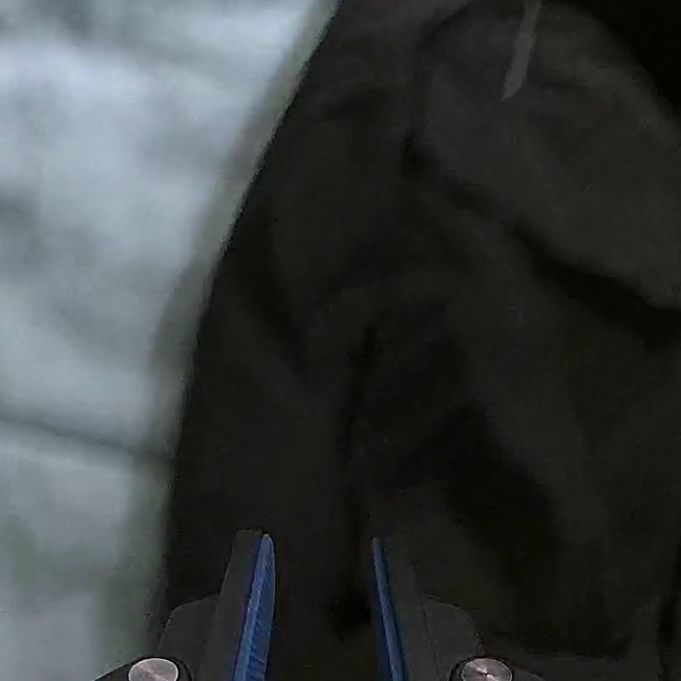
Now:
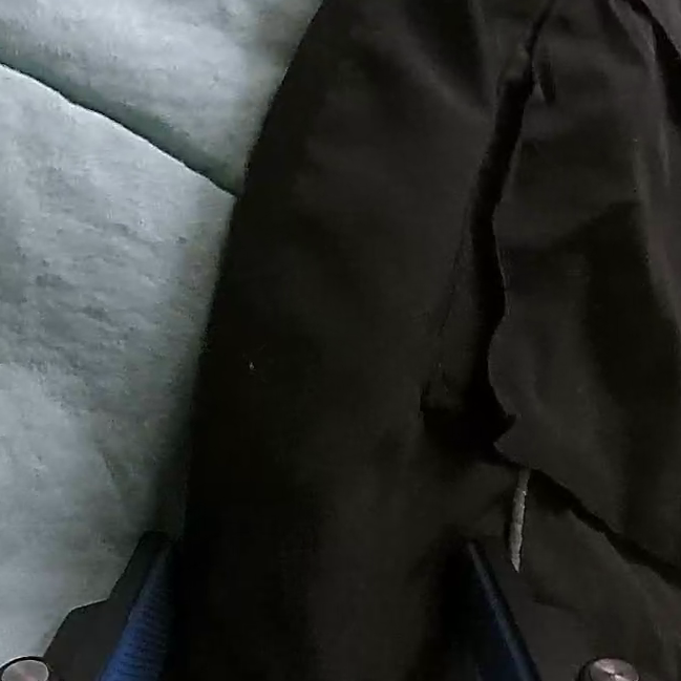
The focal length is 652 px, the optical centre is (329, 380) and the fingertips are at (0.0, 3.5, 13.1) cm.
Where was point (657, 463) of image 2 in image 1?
[543, 581]
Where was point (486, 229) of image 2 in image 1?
[345, 478]
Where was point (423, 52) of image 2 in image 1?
[269, 365]
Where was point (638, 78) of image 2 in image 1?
[485, 277]
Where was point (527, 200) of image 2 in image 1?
[386, 425]
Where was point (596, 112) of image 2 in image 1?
[433, 339]
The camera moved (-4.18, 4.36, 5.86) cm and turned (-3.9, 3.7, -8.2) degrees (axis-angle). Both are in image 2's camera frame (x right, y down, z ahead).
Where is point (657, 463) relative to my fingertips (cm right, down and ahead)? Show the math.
Same point in image 1: (543, 581)
Lens distortion: too large to triangulate
Depth: about 17.3 cm
Right of the camera: about 9.6 cm
Down from the camera: about 2.4 cm
Offset = (right, down, depth) - fingertips = (9.6, 2.4, 17.3) - (0.0, 3.5, 13.1) = (9.6, -1.1, 4.2) cm
Would closing now pinch that exact spot? no
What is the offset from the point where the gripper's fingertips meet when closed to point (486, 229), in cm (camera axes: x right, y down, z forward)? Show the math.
Same point in image 1: (345, 478)
Lens distortion: small
Without the rotation = (345, 478) rotated by (3.9, -3.7, 8.2) degrees = (292, 431)
Shift in y = 431 - 229 = 202 px
Pixels from centre = 431 - 380 = 51 px
Depth = (focal length * move down - pixels from centre * move ahead) / shift = (652 * 4.36 - 51 * 5.86) / 202 = (2842.72 - 298.86) / 202 = 2543.86 / 202 = 12.6 cm
Right of the camera = (x - centre x) * depth / focal length = (486 - 329) * 12.6 / 652 = 3.0 cm
Down from the camera = (y - centre y) * depth / focal length = (229 - 380) * 12.6 / 652 = -2.9 cm
Offset = (right, down, depth) - fingertips = (3.0, -2.9, 12.6) - (0.0, 3.5, 13.1) = (3.0, -6.4, -0.5) cm
Would closing now pinch that exact spot? no
